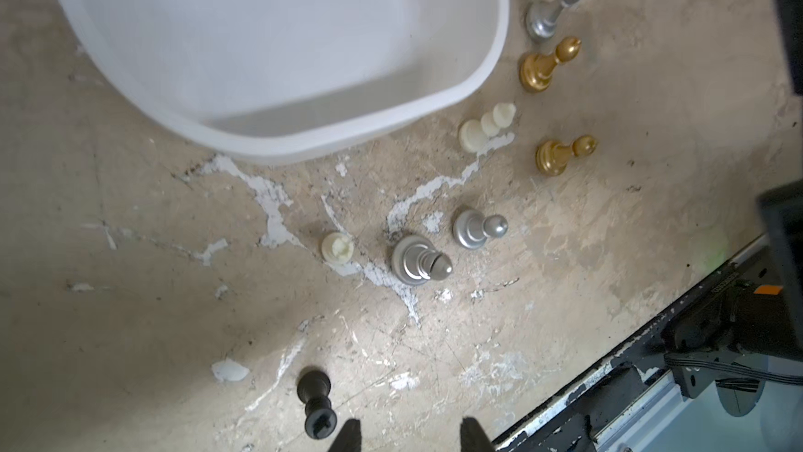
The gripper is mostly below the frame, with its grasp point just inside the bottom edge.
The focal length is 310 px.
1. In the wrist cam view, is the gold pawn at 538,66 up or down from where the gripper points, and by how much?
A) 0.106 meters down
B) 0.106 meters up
B)
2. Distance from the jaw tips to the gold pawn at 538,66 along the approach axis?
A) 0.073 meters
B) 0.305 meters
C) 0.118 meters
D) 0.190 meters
D)
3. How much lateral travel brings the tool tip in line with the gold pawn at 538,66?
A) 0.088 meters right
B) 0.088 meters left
A)
